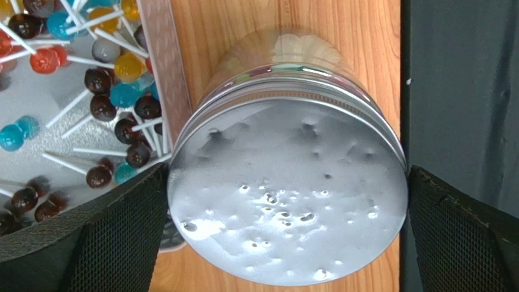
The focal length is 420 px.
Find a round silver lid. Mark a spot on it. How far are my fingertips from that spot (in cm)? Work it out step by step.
Where the fingertips would meet: pixel (288, 173), depth ≈ 14.9 cm
Round silver lid: pixel (288, 195), depth ≈ 13.2 cm
Ahead = object depth − fingertip depth = 13.2 − 14.9 = -1.7 cm
Right of the fingertips ≈ 0.0 cm
Down from the fingertips ≈ 0.5 cm
Straight-line distance = √(ahead² + right² + down²) = √((-1.7)² + 0.0² + 0.5²) = 1.8 cm
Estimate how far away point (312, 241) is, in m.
0.139
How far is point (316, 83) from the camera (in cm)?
13.0
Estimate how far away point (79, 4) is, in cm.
20.7
